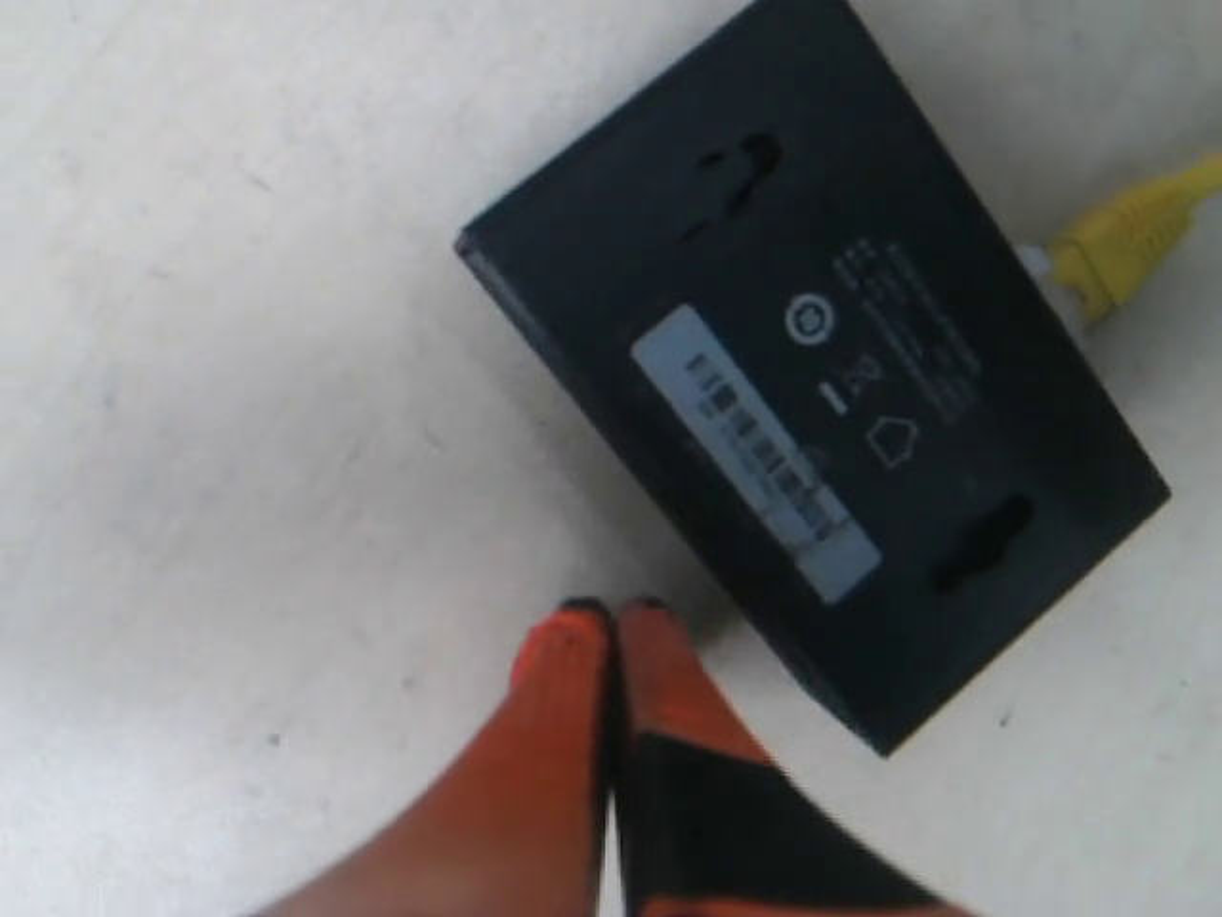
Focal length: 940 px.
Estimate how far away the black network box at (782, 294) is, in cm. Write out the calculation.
Actual size: about 7.5 cm
Edge pixels: (632, 102), (1036, 617)
Size in pixels = sqrt((1036 - 632)^2 + (617 - 102)^2) = 655 px
Depth = focal length * actual size / size in pixels = 940 * 7.5 / 655 = 10.8 cm
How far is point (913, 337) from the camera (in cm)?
10.6
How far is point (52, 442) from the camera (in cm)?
11.0
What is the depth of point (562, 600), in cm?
12.4
